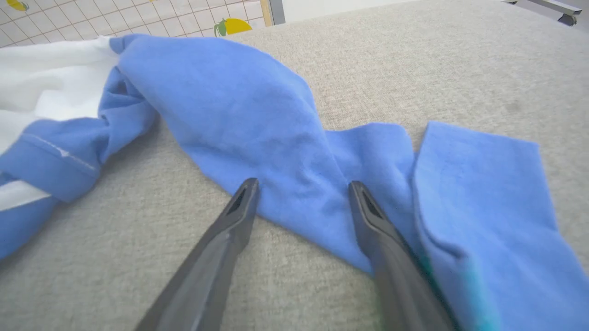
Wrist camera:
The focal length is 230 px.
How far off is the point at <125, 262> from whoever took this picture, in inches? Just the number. 3.8
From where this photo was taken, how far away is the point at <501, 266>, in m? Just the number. 0.074
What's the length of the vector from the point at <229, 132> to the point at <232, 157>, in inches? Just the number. 0.5
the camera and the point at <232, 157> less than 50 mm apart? no
